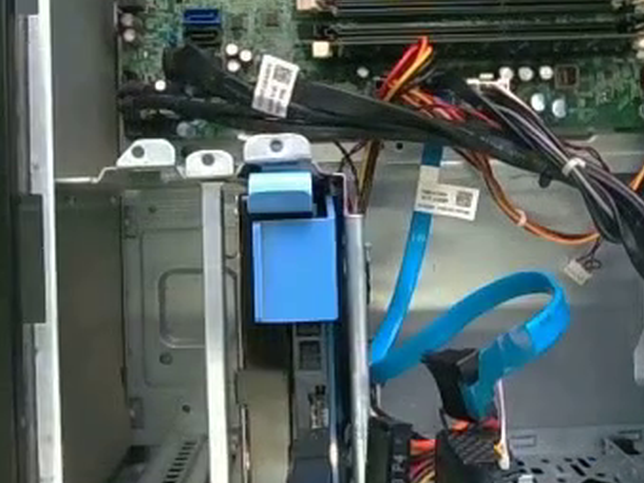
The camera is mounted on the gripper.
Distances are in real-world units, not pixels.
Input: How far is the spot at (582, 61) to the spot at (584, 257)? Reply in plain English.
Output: The distance of the spot at (582, 61) from the spot at (584, 257) is about 3.6 in.
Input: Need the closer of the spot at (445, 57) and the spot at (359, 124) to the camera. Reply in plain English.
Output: Looking at the spot at (445, 57) and the spot at (359, 124), the camera sits closer to the spot at (359, 124).
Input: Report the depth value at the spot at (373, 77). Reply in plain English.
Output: In this image, the depth of the spot at (373, 77) is roughly 13.0 in.
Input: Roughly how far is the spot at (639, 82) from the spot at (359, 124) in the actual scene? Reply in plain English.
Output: The spot at (639, 82) and the spot at (359, 124) are 5.9 in apart.
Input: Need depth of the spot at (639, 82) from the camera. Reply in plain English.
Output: The range from the camera to the spot at (639, 82) is 13.2 in.
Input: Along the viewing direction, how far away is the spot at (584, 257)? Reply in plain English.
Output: The camera is separated from the spot at (584, 257) by 13.8 in.
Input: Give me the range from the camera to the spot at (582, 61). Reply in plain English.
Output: The distance from the camera to the spot at (582, 61) is 13.2 in.
